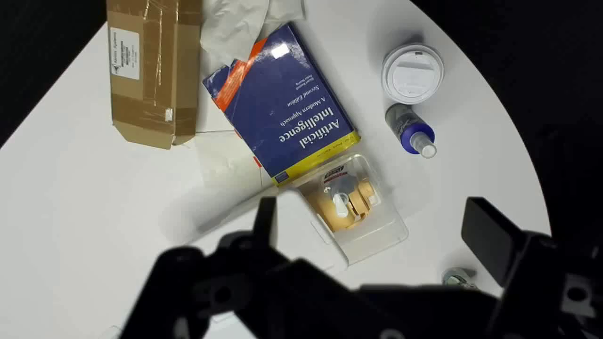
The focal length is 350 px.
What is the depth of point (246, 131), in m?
0.63
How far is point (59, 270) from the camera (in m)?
0.84
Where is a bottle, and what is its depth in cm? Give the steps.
Position in the image: (413, 132)
Edge pixels: (400, 142), (422, 120)
Size in the image = √((422 - 400)² + (142 - 120)²) = 31 px
True size ≈ 4.7 cm
Depth = focal length · true size / size in the image = 350 · 4.7 / 31 = 53.1 cm
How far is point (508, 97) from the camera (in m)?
1.46
